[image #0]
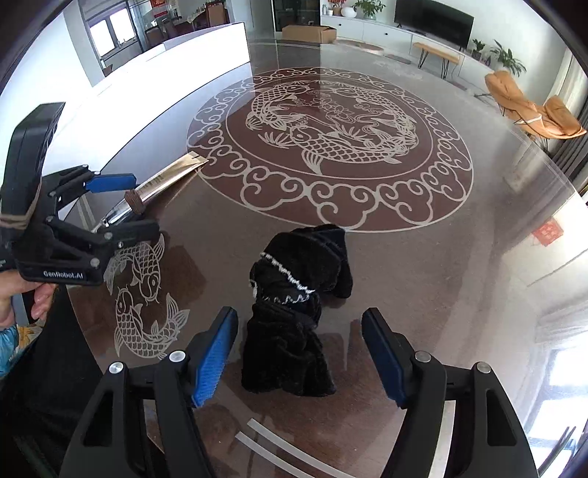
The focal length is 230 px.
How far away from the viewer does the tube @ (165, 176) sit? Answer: 187 millimetres
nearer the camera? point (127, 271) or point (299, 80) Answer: point (127, 271)
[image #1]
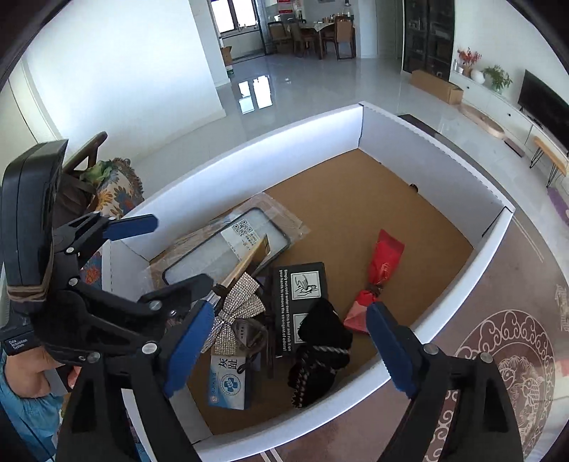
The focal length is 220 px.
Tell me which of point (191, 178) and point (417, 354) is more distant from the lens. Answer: point (191, 178)
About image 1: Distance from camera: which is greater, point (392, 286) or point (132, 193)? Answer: point (132, 193)
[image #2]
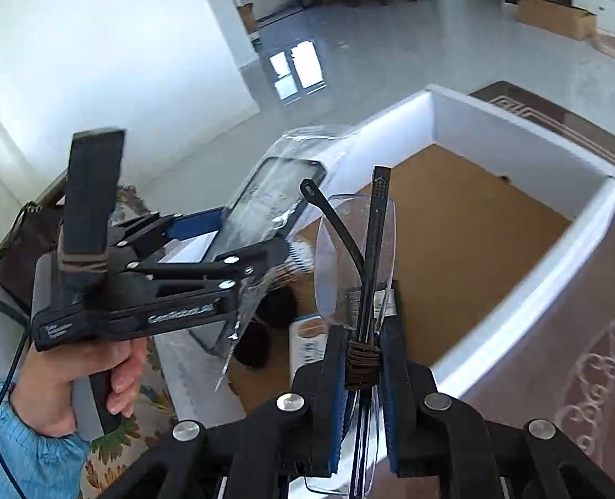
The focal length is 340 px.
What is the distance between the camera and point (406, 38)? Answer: 2414 millimetres
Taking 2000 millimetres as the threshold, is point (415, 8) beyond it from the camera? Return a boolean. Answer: true
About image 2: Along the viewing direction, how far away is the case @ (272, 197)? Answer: 266 millimetres
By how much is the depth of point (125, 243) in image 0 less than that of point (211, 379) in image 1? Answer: 60 millimetres
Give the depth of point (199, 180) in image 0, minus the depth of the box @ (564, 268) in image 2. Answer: -31 millimetres
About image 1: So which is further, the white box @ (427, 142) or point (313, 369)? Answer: the white box @ (427, 142)
